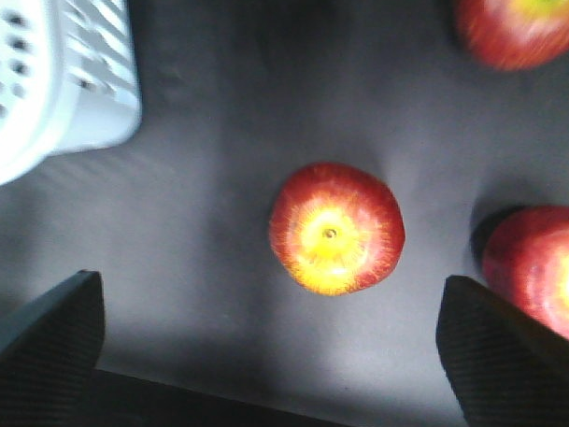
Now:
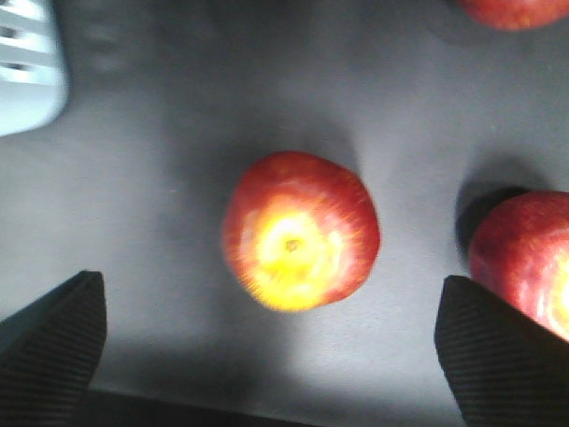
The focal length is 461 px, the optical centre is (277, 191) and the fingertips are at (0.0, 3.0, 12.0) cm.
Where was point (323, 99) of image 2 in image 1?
[355, 126]
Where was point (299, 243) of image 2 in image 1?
[336, 231]
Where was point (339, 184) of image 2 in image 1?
[370, 184]
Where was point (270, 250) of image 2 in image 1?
[311, 237]
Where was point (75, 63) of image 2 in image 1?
[147, 95]
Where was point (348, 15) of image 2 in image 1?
[375, 60]
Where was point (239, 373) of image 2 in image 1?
[272, 368]
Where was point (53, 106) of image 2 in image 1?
[130, 125]
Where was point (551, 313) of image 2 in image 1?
[555, 301]
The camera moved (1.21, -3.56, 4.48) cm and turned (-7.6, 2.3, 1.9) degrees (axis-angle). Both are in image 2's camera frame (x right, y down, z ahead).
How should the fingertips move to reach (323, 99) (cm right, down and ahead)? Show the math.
Same point in image 1: (355, 126)
Lens distortion: small
Without the rotation = (355, 126) rotated by (7.6, -2.3, -1.9) degrees = (335, 60)
Parallax in y = 60 - 99 = -39 px
Pixels from centre = 60 - 191 = -131 px
Depth = (focal length * move down - pixels from centre * move ahead) / parallax = (461 * (-3.56) - (-131) * 4.48) / (-39) = (-1641.16 - (-586.88)) / (-39) = -1054.28 / (-39) = 27.0 cm
Right of the camera = (x - centre x) * depth / focal length = (323 - 277) * 27.0 / 461 = 2.7 cm
Down from the camera = (y - centre y) * depth / focal length = (99 - 191) * 27.0 / 461 = -5.4 cm
From the fingertips = (right, down, depth) - fingertips = (2.7, -5.4, 27.0) - (0.0, 3.0, 12.0) = (2.7, -8.4, 15.0) cm
Is that point where the fingertips would close? no
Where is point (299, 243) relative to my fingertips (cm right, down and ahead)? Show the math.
Same point in image 1: (336, 231)
Lens distortion: small
Without the rotation = (336, 231) rotated by (7.6, -2.3, -1.9) degrees = (317, 168)
Parallax in y = 168 - 243 = -75 px
Pixels from centre = 168 - 191 = -23 px
Depth = (focal length * move down - pixels from centre * move ahead) / parallax = (461 * (-3.56) - (-23) * 4.48) / (-75) = (-1641.16 - (-103.04)) / (-75) = -1538.12 / (-75) = 20.5 cm
Right of the camera = (x - centre x) * depth / focal length = (299 - 277) * 20.5 / 461 = 1.0 cm
Down from the camera = (y - centre y) * depth / focal length = (243 - 191) * 20.5 / 461 = 2.3 cm
From the fingertips = (right, down, depth) - fingertips = (1.0, 2.3, 20.5) - (0.0, 3.0, 12.0) = (1.0, -0.7, 8.5) cm
Is that point where the fingertips would close? no
